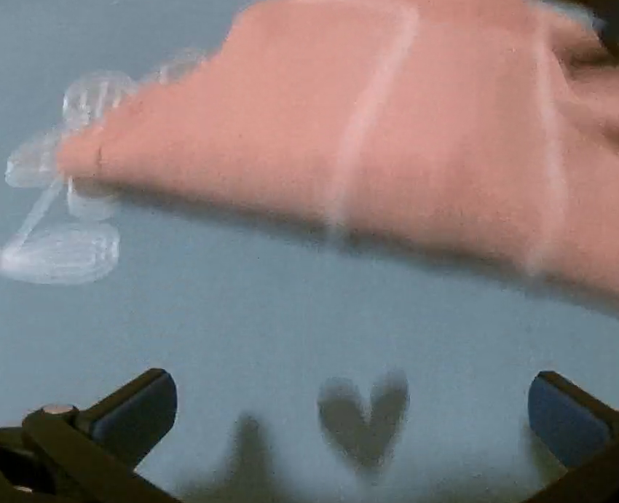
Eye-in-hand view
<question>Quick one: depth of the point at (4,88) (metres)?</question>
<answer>0.390 m or so.</answer>
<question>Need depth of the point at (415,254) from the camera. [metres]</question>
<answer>It's about 0.252 m away.</answer>
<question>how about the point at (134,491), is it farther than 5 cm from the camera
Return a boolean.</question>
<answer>True</answer>
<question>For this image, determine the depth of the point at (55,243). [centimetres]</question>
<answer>Around 27.1 cm.</answer>
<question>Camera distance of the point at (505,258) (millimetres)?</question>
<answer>221 mm, roughly.</answer>
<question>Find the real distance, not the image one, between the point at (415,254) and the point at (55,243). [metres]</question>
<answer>Somewhere around 0.188 m.</answer>
